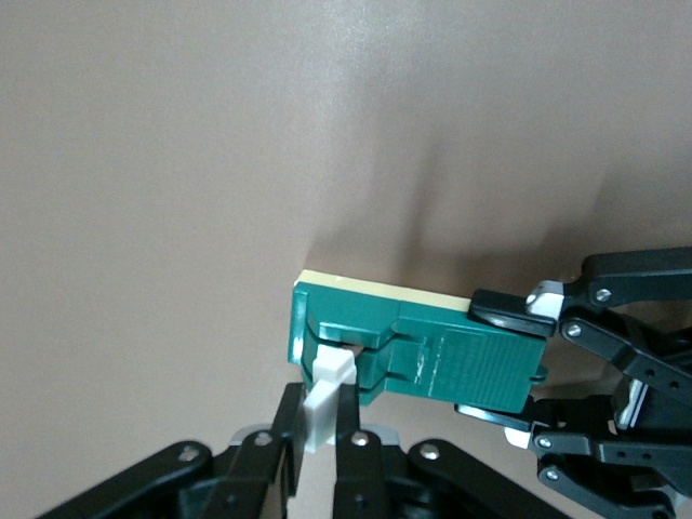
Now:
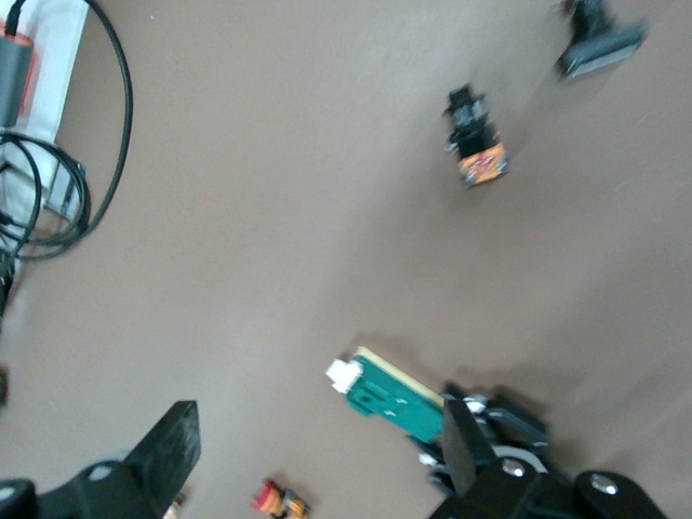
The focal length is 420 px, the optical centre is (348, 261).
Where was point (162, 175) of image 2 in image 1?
out of view
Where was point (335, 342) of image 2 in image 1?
[255, 287]
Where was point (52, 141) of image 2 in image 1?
out of view
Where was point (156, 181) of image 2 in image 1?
out of view
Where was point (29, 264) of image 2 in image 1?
out of view
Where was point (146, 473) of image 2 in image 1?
on the gripper
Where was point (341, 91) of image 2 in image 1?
out of view
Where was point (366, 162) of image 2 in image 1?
out of view
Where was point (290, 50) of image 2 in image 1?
out of view
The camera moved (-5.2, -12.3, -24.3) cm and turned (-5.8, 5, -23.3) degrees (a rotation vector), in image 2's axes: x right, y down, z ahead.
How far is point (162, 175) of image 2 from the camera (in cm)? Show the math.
Same point in image 1: out of view, so can't triangulate
Depth ≈ 44.0 cm
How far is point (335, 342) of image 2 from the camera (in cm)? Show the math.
Same point in image 1: (255, 287)
Lens distortion: small
Corrected for the turn = (255, 287) rotated by (5.8, -5, 23.3) degrees = (222, 198)
Shift in y = 198 - 342 = -144 px
Pixels from centre = 198 - 261 = -63 px
Depth = (focal length * move down - pixels from centre * move ahead) / shift = (420 * (-12.3) - (-63) * (-24.3)) / (-144) = (-5166 - 1530.9) / (-144) = -6696.9 / (-144) = 46.5 cm
